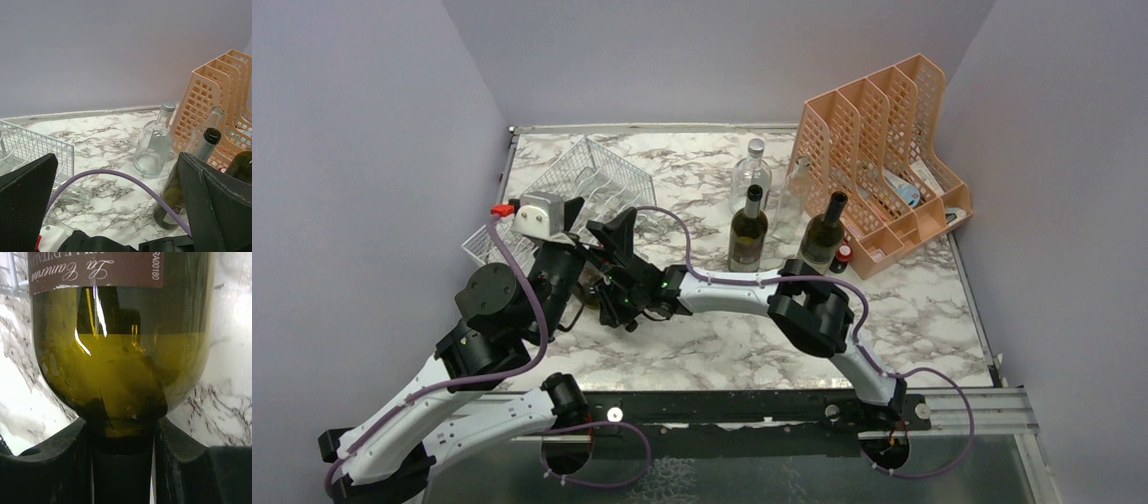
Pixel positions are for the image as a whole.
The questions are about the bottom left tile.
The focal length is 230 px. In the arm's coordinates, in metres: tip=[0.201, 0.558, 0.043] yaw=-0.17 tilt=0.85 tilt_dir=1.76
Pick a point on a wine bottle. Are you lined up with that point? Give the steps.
Wine bottle: at (121, 357)
Going straight down, the gripper lands at: (139, 401)
Gap right in the image ≈ 0.025 m, after correcting for the viewing angle (in raw pixels, the point is left of the landing spot)
Gap up in the image ≈ 0.033 m
Image right, in the arm's axes = (cos(yaw), sin(yaw)) = (cos(-0.17), sin(-0.17)) = (0.986, -0.169)
Image up, in the arm's axes = (-sin(yaw), cos(yaw)) = (0.169, 0.986)
Move = gap right × image right + gap up × image up = 0.025 × (0.986, -0.169) + 0.033 × (0.169, 0.986) = (0.030, 0.028) m
New position = tip + move = (0.201, 0.558) + (0.030, 0.028) = (0.231, 0.586) m
Distance to move = √(0.030² + 0.028²) = 0.041 m
Lined up (within 0.02 m)? 0.041 ≥ 0.02, so no
